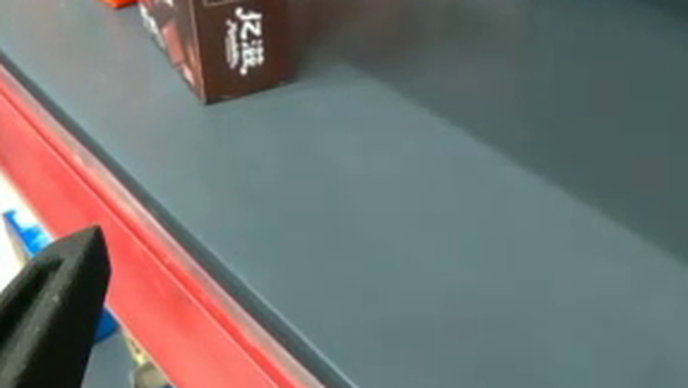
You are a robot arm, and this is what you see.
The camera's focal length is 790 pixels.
For the point at (x=310, y=61) and the point at (x=192, y=178), whose distance to the camera is larger?
point at (x=310, y=61)
How far off is the point at (x=554, y=164) from whoever took this picture? (Unit: mm)
341
From the camera, how far is the point at (x=212, y=135)? (Unit: mm)
362
Between the point at (x=200, y=44) and the point at (x=212, y=135), how far is it? (Unit: mm)
41
If I drew a straight line from the point at (x=310, y=61) to the point at (x=420, y=32), how long would it be? (Unit: mm)
65
Could you check if the point at (x=420, y=32) is closer to the camera than 200mm? (Y/N)
N
